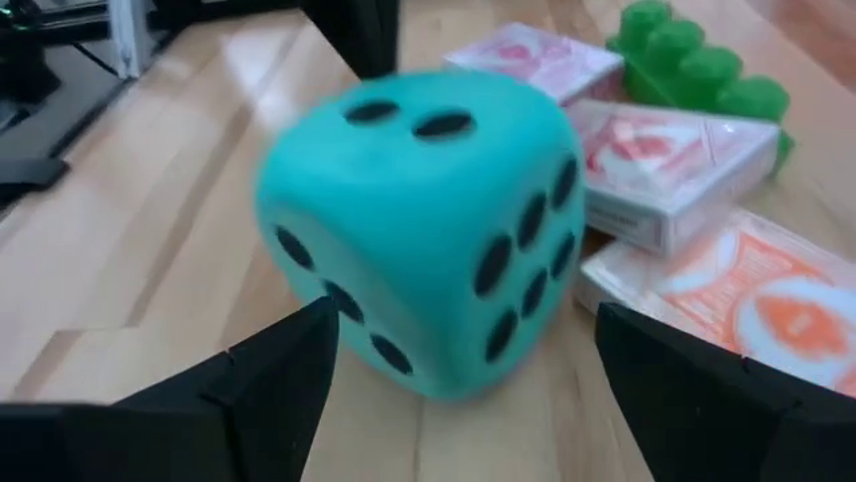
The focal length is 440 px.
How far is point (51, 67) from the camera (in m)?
1.254
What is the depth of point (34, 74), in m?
1.213
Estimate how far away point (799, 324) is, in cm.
13.1
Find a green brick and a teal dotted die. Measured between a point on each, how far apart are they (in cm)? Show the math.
Green brick: at (682, 72), depth ≈ 20.8 cm
Teal dotted die: at (420, 189), depth ≈ 10.2 cm
Offset across the image ≈ 14.3 cm
Depth offset = 20.8 - 10.2 = 10.6 cm
Total distance = sqrt(offset across the image^2 + depth offset^2) = sqrt(14.3^2 + 10.6^2) = 17.8 cm
